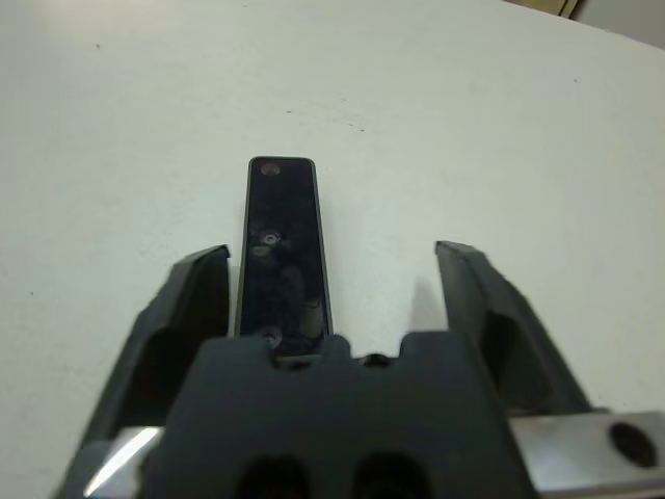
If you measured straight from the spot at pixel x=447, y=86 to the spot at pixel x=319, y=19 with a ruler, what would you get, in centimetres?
They're about 13.5 centimetres apart.
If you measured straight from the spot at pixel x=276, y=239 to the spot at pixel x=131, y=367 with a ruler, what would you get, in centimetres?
They're about 6.7 centimetres apart.
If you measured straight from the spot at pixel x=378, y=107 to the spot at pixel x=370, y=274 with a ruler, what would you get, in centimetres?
They're about 13.2 centimetres apart.
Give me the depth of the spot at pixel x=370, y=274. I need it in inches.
Estimated at 5.6 inches.
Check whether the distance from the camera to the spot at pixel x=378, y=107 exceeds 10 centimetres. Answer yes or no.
Yes
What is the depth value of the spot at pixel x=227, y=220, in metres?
0.148 metres, roughly.
